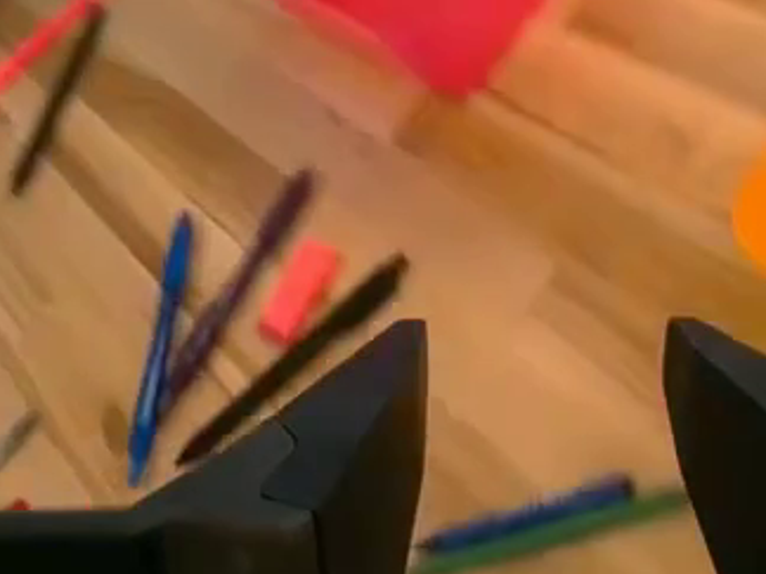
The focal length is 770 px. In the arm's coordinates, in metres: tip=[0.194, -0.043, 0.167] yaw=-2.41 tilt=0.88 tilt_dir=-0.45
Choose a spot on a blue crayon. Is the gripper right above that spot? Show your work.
Blue crayon: pixel (613, 490)
Where the gripper would land: (744, 481)
Gap right in the picture ≈ -0.045 m
Gap up in the picture ≈ -0.001 m
Picture right, in the arm's axes = (cos(yaw), sin(yaw)) = (cos(-2.41), sin(-2.41)) = (-0.744, -0.668)
Picture up, in the arm's axes = (-sin(yaw), cos(yaw)) = (0.668, -0.744)
Move = gap right * picture right + gap up * picture up = -0.045 * (-0.744, -0.668) + (-0.001) * (0.668, -0.744) = (0.033, 0.031) m
Target = tip + move = (0.194, -0.043) + (0.033, 0.031) = (0.227, -0.012) m
Length of the move = sqrt(0.033^2 + 0.031^2) = 0.045 m
Lined up (within 0.02 m)? 0.045 >= 0.02, so no
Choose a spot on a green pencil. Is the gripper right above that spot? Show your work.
Green pencil: pixel (665, 501)
Where the gripper would land: (744, 481)
Gap right in the picture ≈ -0.027 m
Gap up in the picture ≈ -0.005 m
Picture right, in the arm's axes = (cos(yaw), sin(yaw)) = (cos(-2.41), sin(-2.41)) = (-0.744, -0.668)
Picture up, in the arm's axes = (-sin(yaw), cos(yaw)) = (0.668, -0.744)
Move = gap right * picture right + gap up * picture up = -0.027 * (-0.744, -0.668) + (-0.005) * (0.668, -0.744) = (0.017, 0.022) m
Target = tip + move = (0.194, -0.043) + (0.017, 0.022) = (0.211, -0.021) m
Length of the move = sqrt(0.017^2 + 0.022^2) = 0.028 m
Lined up (within 0.02 m)? 0.028 >= 0.02, so no
